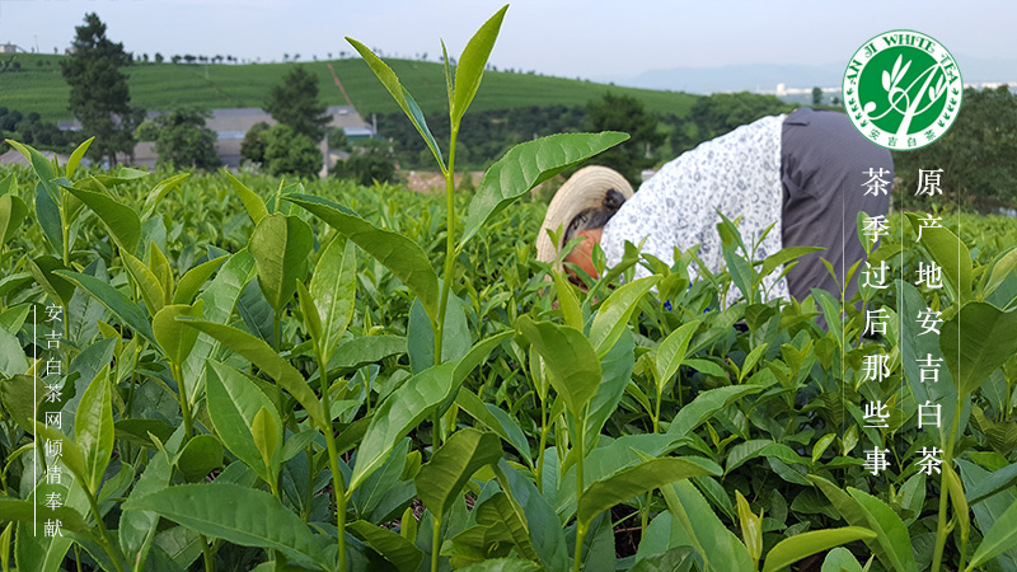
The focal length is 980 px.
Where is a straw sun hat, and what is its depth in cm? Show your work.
Pixel: (577, 204)
Opposite edges: (537, 258), (612, 169)
Size in the image = √((612 - 537)² + (258 - 169)²) = 116 px
Real size ≈ 30.0 cm
Depth = focal length × real size / size in the image = 980 × 30.0 / 116 = 253.4 cm
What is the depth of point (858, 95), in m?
1.230
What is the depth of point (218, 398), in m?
0.804
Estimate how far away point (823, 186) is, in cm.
211.4
